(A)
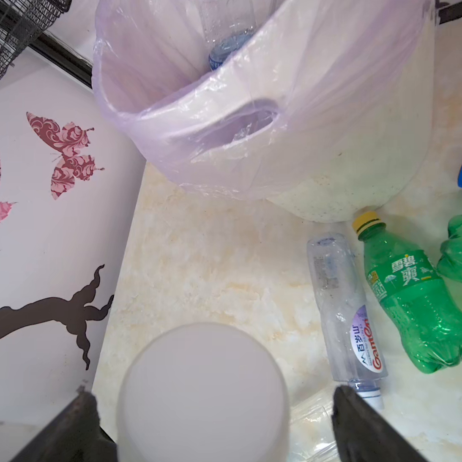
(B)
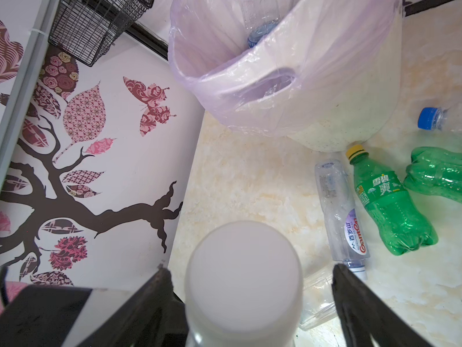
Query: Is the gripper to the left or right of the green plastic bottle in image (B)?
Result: Left.
